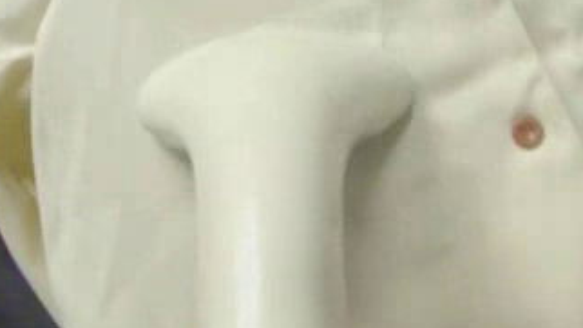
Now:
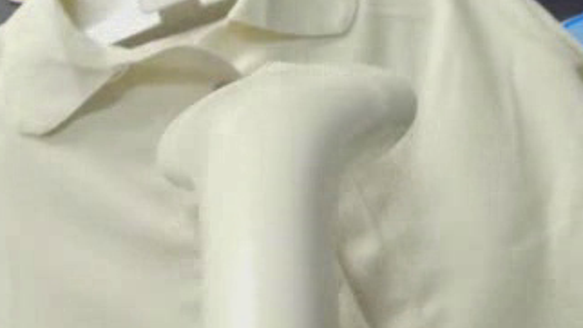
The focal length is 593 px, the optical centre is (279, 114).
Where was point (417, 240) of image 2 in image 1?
out of view
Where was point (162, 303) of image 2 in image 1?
[300, 10]
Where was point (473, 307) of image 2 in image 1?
out of view
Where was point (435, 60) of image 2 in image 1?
out of view
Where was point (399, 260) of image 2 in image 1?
out of view
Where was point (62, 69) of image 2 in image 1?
out of view
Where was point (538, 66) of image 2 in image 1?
out of view
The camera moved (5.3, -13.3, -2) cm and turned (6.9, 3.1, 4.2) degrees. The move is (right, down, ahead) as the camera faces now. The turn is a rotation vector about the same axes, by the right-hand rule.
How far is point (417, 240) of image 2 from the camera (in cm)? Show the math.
In image 1: out of view, so can't triangulate
Estimated depth ≈ 29.8 cm
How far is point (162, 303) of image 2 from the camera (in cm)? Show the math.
In image 1: (300, 10)
Lens distortion: too large to triangulate
Estimated depth ≈ 28.6 cm
